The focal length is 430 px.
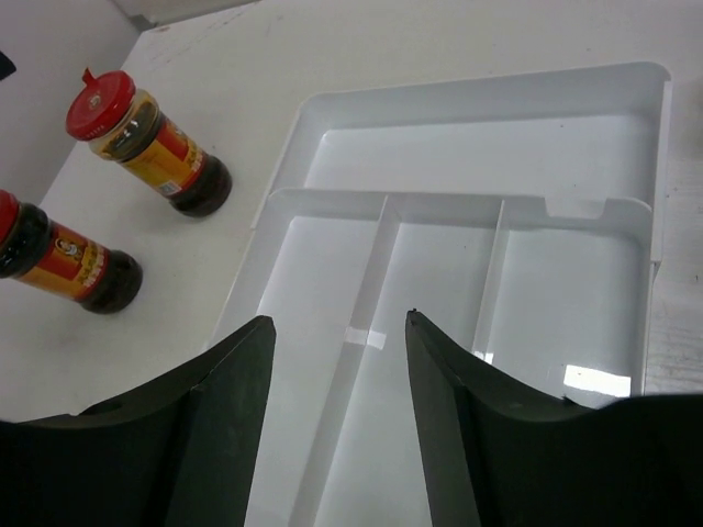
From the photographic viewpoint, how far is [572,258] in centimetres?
26.5

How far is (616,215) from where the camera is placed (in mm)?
247

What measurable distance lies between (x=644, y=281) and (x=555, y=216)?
0.063 meters

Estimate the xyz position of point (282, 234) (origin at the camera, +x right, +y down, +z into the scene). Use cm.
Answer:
(-6.0, -2.8, 36.7)

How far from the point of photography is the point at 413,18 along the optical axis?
0.430m

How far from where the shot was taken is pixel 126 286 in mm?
417

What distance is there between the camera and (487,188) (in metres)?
0.314

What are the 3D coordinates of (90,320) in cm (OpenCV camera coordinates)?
(-27.1, 5.4, 44.1)

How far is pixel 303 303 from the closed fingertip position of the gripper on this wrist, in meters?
0.189

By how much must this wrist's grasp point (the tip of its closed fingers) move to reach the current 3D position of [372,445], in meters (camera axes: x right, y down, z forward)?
(0.017, 0.092, 0.120)

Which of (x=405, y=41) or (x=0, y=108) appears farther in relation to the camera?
(x=0, y=108)

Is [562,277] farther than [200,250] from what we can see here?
No

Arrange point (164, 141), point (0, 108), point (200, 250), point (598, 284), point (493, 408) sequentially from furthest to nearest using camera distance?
point (0, 108)
point (200, 250)
point (164, 141)
point (598, 284)
point (493, 408)

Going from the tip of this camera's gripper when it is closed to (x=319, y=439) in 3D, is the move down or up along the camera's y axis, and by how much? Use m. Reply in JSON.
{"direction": "down", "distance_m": 0.087}

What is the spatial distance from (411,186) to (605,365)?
18.4 centimetres

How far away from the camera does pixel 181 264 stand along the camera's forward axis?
418 millimetres

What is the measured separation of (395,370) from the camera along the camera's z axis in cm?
28.3

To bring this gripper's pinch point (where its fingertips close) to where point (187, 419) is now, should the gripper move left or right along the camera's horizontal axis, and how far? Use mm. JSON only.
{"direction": "left", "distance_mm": 22}

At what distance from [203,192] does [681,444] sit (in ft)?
1.377

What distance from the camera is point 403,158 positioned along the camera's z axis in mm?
356

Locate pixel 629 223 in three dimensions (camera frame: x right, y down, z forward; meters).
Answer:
(0.159, -0.025, 0.246)

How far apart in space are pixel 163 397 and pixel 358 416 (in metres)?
0.218

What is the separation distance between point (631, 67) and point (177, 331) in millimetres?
393

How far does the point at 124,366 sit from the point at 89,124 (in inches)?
8.28

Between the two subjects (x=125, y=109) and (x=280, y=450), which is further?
(x=125, y=109)

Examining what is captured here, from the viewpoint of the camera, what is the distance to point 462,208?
0.954 ft

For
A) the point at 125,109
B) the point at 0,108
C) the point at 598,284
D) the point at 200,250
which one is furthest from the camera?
the point at 0,108
